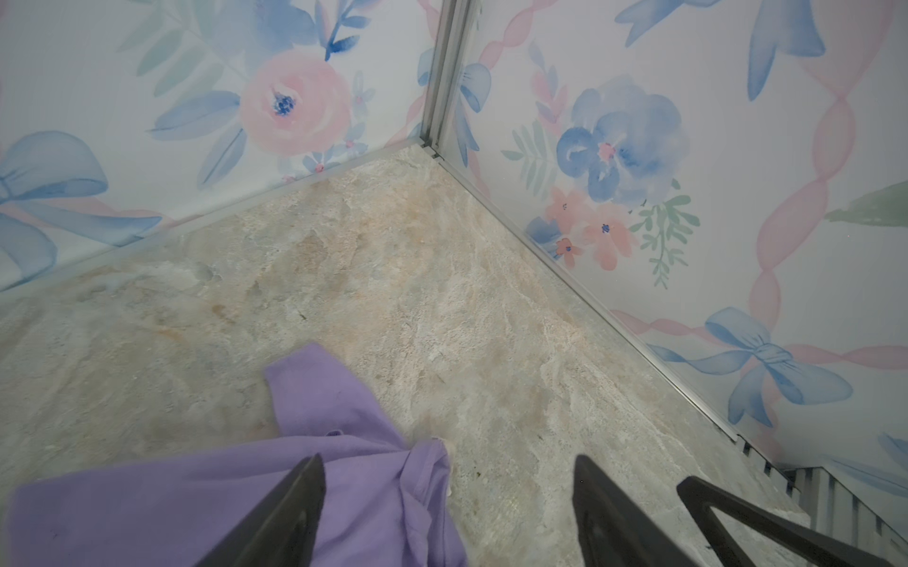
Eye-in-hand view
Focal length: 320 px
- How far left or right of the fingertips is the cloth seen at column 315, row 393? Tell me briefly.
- Close to 11.7 cm to the left.
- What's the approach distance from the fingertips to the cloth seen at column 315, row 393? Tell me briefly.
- It's 16.0 cm.
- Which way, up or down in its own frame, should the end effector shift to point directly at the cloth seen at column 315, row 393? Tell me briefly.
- It's down.
